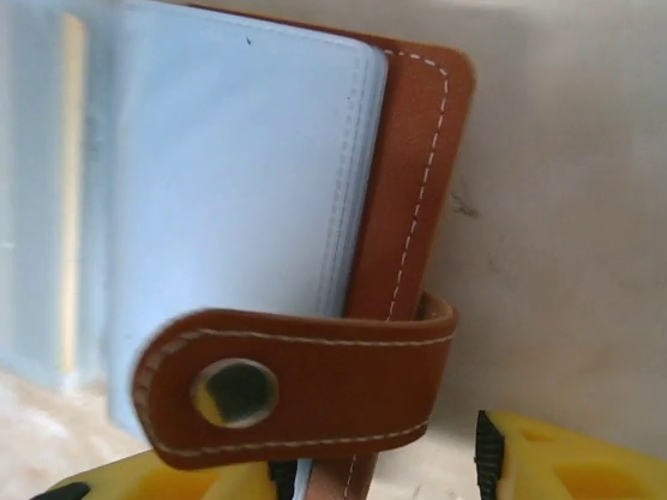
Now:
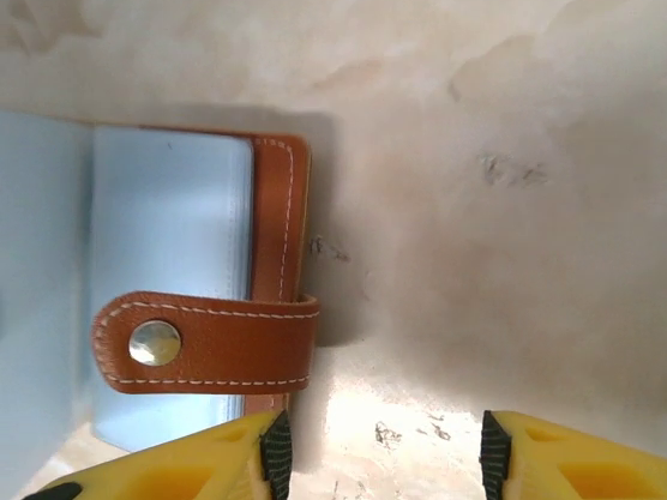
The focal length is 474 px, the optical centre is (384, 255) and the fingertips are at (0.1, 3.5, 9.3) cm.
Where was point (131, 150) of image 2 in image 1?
[182, 40]
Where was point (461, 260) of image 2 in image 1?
[650, 234]
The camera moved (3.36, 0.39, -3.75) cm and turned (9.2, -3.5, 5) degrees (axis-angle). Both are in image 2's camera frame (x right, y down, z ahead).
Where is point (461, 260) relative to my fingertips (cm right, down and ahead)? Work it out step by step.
Match in image 1: (650, 234)
Lens distortion: small
With the camera's turn undone = (650, 234) rotated by (-9.2, 3.5, -5) degrees = (690, 286)
Shift in x = 690 − 461 = 229 px
Pixels from centre = 690 − 384 = 306 px
Depth = (focal length × move right − pixels from centre × move ahead) ÷ shift = (474 × 3.36 − 306 × (-3.75)) ÷ 229 = (1592.64 − (-1147.5)) ÷ 229 = 2740.14 ÷ 229 = 12.0 cm
Right of the camera = (x − centre x) × depth ÷ focal length = (461 − 384) × 12.0 ÷ 474 = 1.9 cm
Down from the camera = (y − centre y) × depth ÷ focal length = (260 − 255) × 12.0 ÷ 474 = 0.1 cm
Offset = (right, down, depth) − fingertips = (1.9, 0.1, 12.0) − (0.1, 3.5, 9.3) = (1.8, -3.4, 2.7) cm
Between the fingers? no
